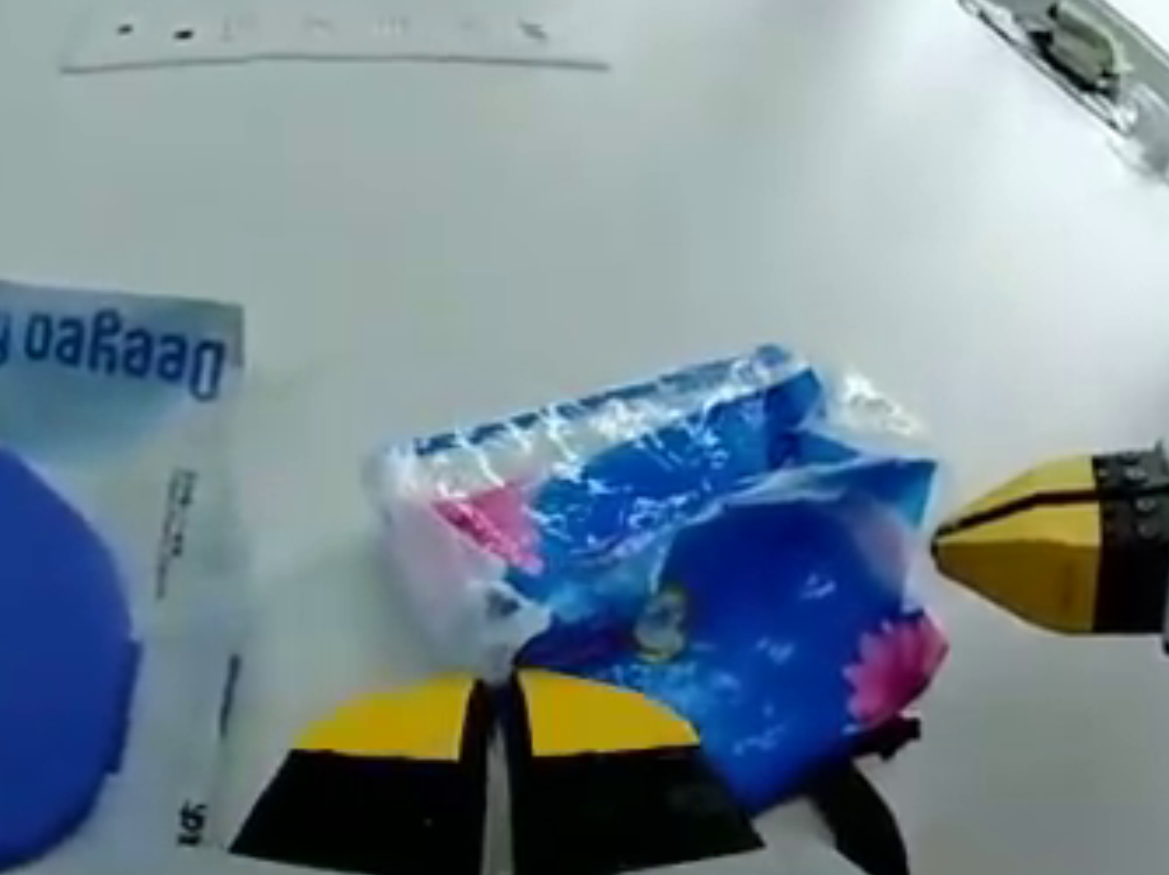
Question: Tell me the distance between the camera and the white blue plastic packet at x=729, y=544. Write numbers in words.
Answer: fifteen centimetres

